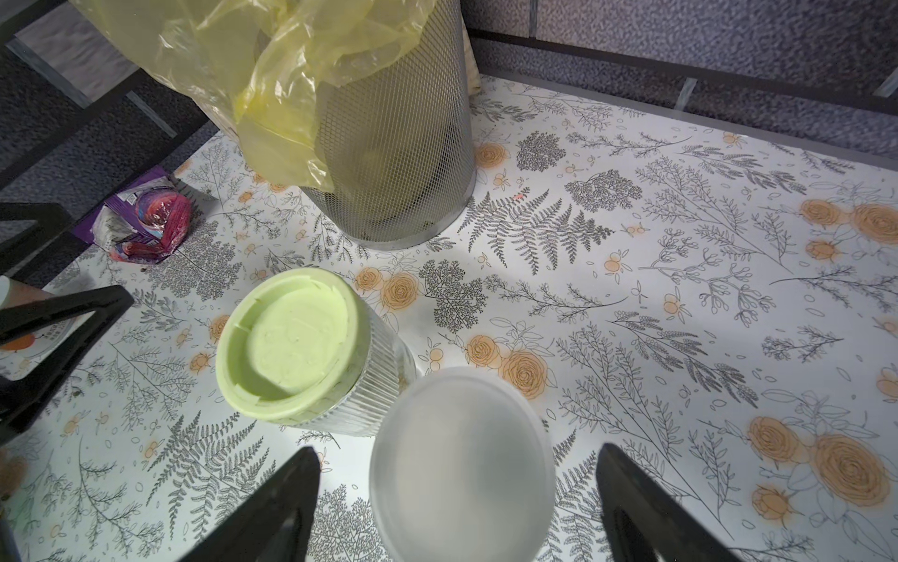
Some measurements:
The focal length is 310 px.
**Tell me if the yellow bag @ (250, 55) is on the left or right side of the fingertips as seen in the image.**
left

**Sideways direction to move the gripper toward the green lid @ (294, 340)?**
left

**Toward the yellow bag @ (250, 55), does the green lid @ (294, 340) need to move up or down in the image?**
up

